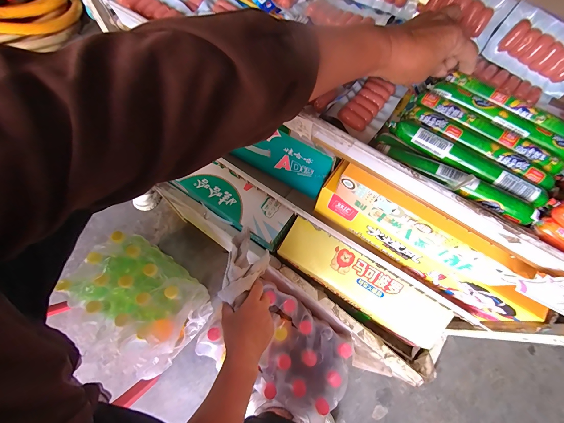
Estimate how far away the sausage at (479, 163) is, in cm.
26.9
